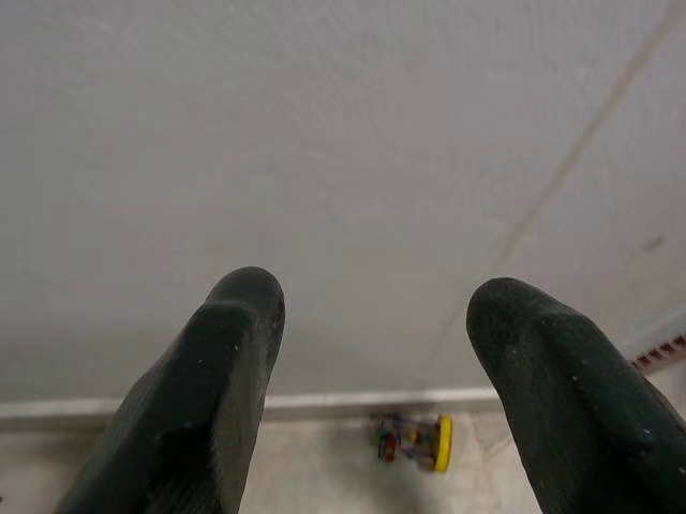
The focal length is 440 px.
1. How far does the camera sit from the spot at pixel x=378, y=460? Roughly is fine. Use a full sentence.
The spot at pixel x=378, y=460 is at a depth of 28 in.
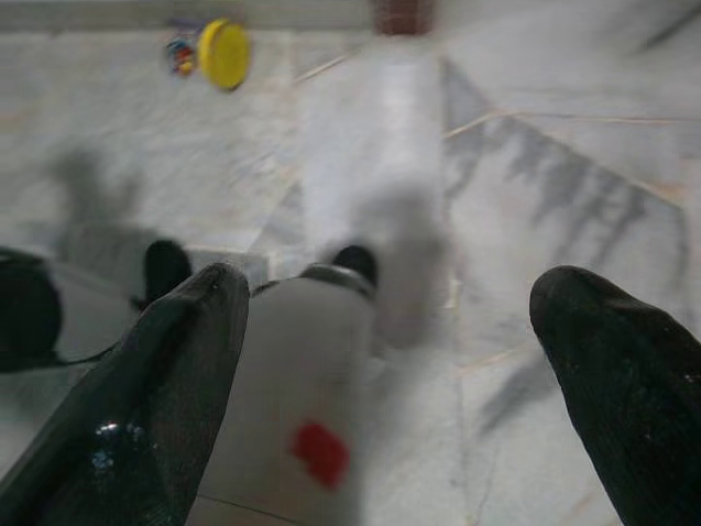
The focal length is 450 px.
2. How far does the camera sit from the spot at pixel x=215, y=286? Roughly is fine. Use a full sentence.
The spot at pixel x=215, y=286 is at a depth of 3 in.
